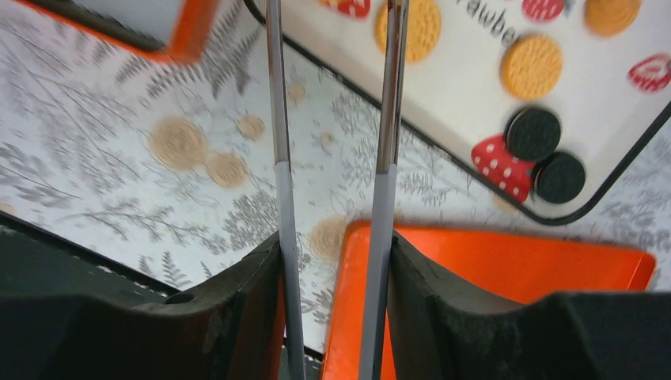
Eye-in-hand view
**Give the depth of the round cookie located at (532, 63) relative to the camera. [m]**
0.263 meters

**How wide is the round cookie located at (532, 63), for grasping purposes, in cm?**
5.0 centimeters

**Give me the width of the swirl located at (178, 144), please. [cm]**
4.1 centimeters

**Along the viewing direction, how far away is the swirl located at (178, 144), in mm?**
259 millimeters

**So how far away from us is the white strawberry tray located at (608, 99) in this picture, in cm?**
29.2 centimeters

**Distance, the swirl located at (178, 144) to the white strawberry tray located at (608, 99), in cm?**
36.0 centimeters

